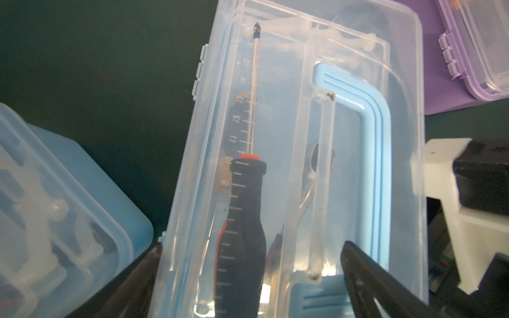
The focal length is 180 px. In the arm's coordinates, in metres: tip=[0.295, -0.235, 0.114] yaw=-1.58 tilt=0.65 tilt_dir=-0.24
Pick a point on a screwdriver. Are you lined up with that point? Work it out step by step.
Screwdriver: pixel (241, 247)
Where the gripper would land, going straight down: (252, 256)
Offset right in the picture ≈ -0.007 m
Offset up in the picture ≈ 0.005 m
Picture right, in the arm's axes = (cos(yaw), sin(yaw)) = (cos(-1.58), sin(-1.58)) = (-0.009, -1.000)
Picture up, in the arm's axes = (-sin(yaw), cos(yaw)) = (1.000, -0.009)
Move = offset right × picture right + offset up × picture up = -0.007 × (-0.009, -1.000) + 0.005 × (1.000, -0.009) = (0.005, 0.007) m
Target = tip + move = (0.295, -0.235) + (0.005, 0.007) = (0.300, -0.228) m
Length of the move = √(0.005² + 0.007²) = 0.009 m
Lined up (within 0.02 m)? 0.009 < 0.02, so yes
